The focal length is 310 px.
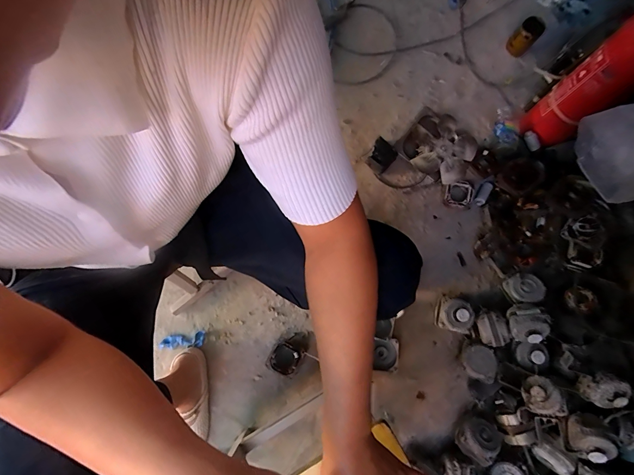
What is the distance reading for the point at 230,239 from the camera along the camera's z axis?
460 millimetres

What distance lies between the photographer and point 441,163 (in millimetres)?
834

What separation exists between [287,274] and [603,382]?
0.734 meters

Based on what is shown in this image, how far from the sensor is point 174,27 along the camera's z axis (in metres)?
0.164

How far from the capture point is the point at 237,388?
2.646 ft

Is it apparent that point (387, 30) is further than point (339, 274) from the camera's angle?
Yes

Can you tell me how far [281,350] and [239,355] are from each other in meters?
0.117

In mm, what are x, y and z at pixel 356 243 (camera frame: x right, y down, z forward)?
(40, 7, 318)

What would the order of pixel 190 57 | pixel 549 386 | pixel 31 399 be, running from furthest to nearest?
pixel 549 386
pixel 31 399
pixel 190 57

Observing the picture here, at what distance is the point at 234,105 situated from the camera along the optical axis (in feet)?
0.646

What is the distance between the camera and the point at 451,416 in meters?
0.786

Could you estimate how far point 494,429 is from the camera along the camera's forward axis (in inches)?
29.08

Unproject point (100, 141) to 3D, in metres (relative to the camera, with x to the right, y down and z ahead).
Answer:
(-0.144, -0.064, 0.211)

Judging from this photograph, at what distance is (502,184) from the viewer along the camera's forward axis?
847mm

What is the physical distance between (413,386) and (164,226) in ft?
2.402

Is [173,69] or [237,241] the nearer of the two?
[173,69]

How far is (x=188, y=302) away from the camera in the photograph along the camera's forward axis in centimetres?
83.1

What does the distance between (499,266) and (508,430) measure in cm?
39.6

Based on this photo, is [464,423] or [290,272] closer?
[290,272]

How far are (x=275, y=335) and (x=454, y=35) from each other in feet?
3.460

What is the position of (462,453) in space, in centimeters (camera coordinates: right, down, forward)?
(34.6, 51.4, 74.2)

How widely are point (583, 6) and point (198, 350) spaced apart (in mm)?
1547

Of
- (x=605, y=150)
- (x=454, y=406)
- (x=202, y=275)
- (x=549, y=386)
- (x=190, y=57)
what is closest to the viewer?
(x=190, y=57)
